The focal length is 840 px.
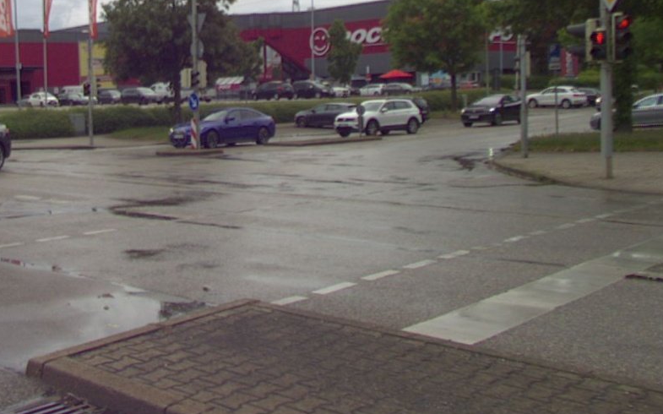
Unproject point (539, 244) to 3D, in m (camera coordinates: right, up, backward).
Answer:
(2.02, -0.34, -9.34)

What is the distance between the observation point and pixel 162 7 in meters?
37.7

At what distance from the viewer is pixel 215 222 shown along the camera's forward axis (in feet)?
35.8

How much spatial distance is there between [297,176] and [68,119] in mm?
25341

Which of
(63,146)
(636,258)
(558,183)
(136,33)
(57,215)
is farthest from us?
(136,33)

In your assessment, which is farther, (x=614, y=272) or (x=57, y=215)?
(x=57, y=215)

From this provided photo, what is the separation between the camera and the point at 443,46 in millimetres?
59398

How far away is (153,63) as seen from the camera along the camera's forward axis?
39.1m

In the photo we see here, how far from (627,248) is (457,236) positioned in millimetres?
1614

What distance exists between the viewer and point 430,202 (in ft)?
44.0

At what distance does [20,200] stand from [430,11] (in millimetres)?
47099

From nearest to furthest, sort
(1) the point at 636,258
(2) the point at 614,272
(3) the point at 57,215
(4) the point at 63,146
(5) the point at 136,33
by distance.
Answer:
(2) the point at 614,272 → (1) the point at 636,258 → (3) the point at 57,215 → (4) the point at 63,146 → (5) the point at 136,33

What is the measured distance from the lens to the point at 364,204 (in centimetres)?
1291

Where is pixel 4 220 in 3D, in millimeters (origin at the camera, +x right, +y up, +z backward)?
(-4387, -219, -10894)

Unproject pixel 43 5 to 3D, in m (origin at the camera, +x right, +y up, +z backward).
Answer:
(-14.82, 10.13, -41.40)

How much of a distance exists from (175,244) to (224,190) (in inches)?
232

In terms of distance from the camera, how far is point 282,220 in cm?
1104

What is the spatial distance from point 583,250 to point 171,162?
16059mm

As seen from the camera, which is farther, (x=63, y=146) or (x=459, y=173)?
(x=63, y=146)

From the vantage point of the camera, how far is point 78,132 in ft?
135

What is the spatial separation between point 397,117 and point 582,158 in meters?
18.7

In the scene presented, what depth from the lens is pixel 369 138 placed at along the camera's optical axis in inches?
1342

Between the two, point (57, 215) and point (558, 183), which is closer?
point (57, 215)
